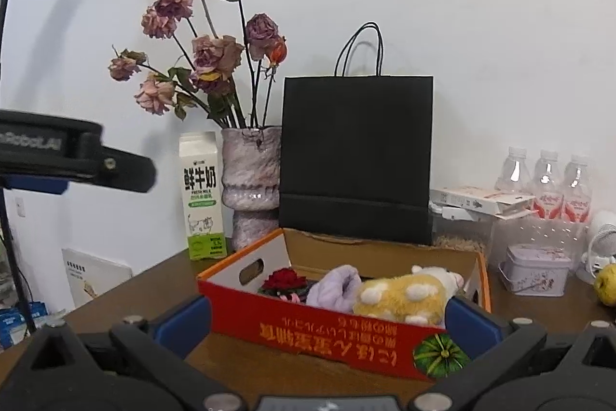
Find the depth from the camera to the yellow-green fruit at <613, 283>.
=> 41.6 cm
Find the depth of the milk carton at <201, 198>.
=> 62.6 cm
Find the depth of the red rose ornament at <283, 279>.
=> 50.2 cm
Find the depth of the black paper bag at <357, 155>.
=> 56.7 cm
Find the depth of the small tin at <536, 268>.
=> 49.3 cm
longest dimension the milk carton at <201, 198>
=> 23.9 cm
